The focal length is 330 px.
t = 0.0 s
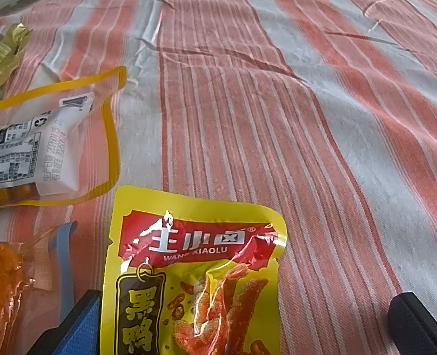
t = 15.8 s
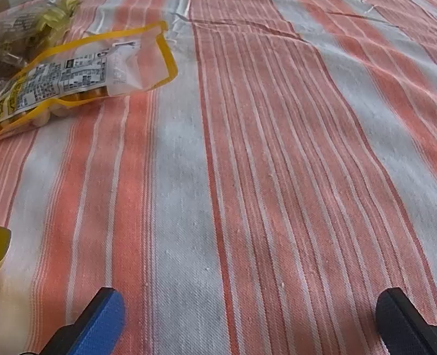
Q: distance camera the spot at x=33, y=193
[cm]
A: 16.2 centimeters.
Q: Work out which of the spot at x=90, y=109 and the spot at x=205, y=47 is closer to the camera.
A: The spot at x=90, y=109.
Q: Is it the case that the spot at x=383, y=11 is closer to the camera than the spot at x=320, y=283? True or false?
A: False.
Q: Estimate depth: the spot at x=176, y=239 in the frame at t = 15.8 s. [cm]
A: 13.8 centimeters.
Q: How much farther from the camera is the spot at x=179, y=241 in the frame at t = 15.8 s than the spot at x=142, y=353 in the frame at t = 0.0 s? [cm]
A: 4.7 centimeters.
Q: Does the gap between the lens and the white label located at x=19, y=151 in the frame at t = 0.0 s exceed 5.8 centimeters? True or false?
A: True.
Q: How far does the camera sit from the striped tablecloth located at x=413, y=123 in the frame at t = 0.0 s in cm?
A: 16.8 centimeters.
